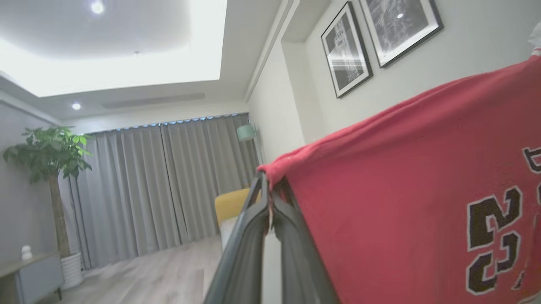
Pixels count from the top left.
**Looking at this photo, what's the depth of the spot at pixel x=400, y=12? Tell me briefly.**
117 centimetres, roughly.

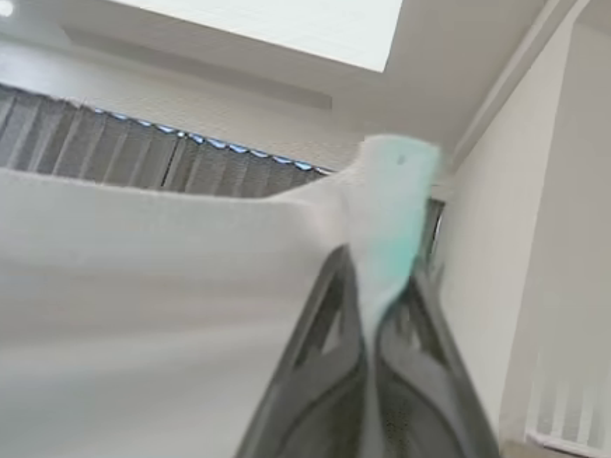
**Looking at this photo, what's the depth of the spot at pixel x=229, y=115? Tell me briefly.**
400 centimetres, roughly.

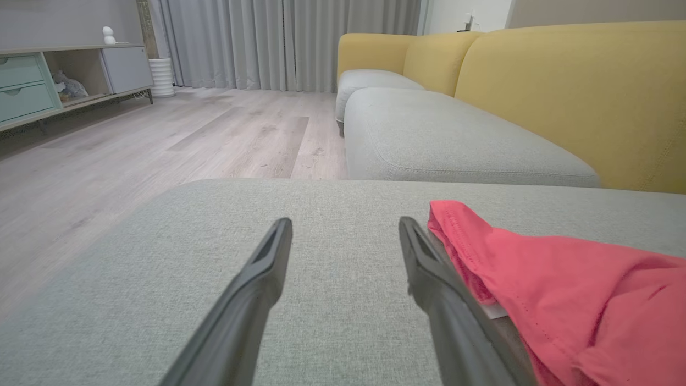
**Looking at this photo, what's the depth of the spot at pixel x=290, y=177? Tell me briefly.**
128 centimetres, roughly.

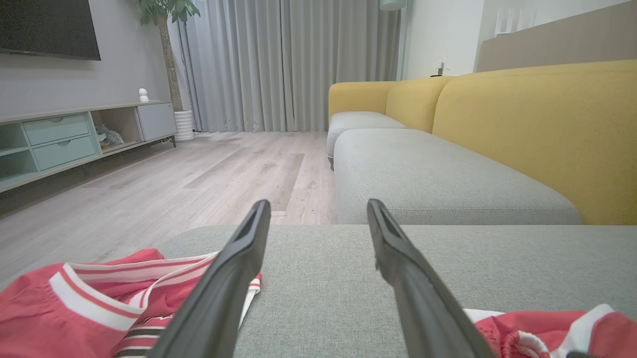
**Looking at this photo, what's the depth of the spot at pixel x=224, y=52? Tell me briefly.**
330 centimetres, roughly.

